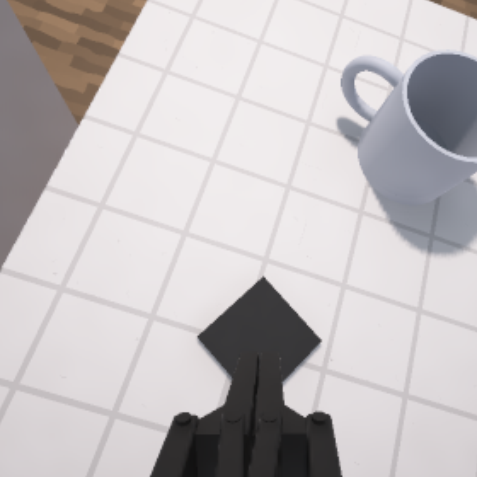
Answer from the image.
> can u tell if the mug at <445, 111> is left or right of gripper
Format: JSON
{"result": "right"}
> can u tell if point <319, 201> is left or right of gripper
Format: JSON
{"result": "right"}
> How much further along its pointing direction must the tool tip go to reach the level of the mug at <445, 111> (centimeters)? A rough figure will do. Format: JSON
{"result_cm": 17}
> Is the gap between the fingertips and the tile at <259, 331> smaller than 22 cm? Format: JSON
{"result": true}
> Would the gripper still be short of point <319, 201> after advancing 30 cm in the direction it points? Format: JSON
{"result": false}
